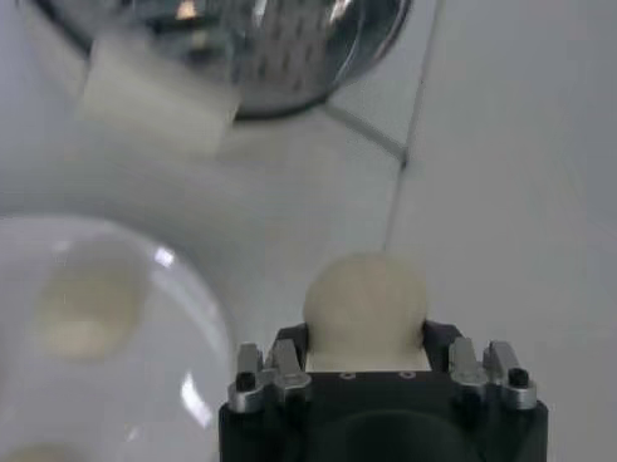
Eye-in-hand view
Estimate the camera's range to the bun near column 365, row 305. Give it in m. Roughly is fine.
0.23 m.
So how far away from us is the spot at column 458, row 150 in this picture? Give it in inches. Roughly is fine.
24 in.
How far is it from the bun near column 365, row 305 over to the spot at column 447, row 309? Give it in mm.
404 mm.
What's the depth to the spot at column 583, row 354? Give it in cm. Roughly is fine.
68 cm.
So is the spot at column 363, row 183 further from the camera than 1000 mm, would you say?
No.
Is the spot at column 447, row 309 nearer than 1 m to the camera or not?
Yes.
